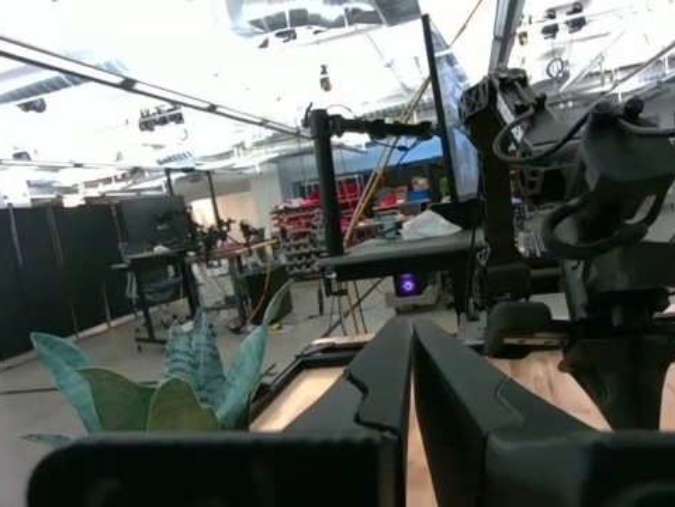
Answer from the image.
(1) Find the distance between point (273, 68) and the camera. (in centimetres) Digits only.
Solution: 490.5
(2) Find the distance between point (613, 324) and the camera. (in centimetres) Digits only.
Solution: 30.5
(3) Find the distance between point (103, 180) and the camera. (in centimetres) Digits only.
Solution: 515.6
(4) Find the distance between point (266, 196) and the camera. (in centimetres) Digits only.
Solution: 514.8
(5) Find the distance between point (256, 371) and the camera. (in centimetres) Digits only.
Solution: 32.6
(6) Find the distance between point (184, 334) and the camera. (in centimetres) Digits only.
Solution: 38.3
